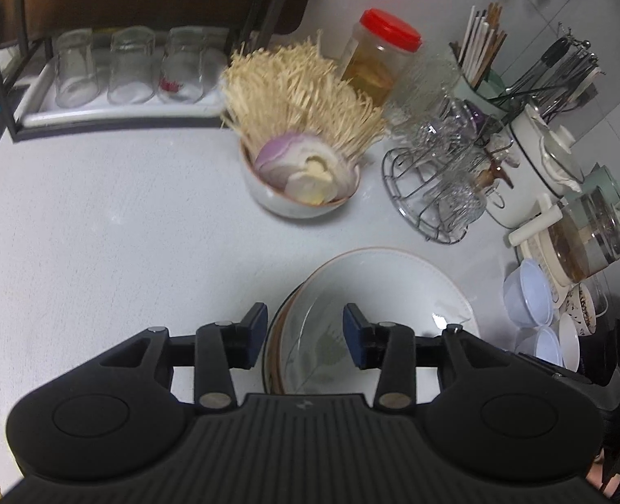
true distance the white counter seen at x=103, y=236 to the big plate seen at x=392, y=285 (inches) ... 10
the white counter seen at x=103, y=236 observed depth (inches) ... 9
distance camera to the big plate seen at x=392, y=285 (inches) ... 9
